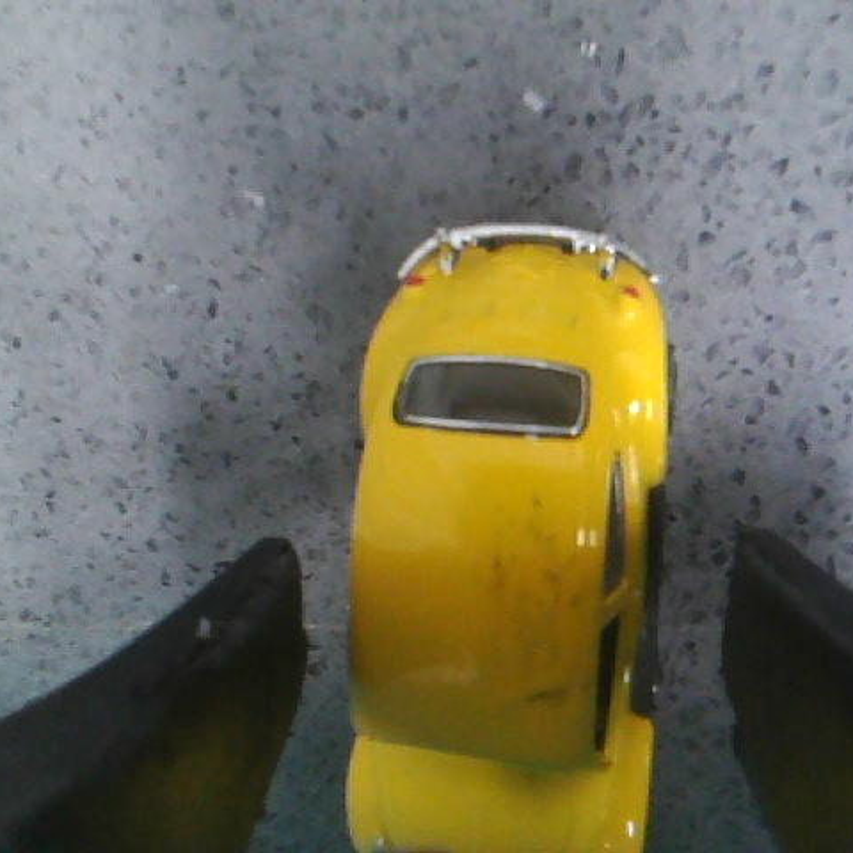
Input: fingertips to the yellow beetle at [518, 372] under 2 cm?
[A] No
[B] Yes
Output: A
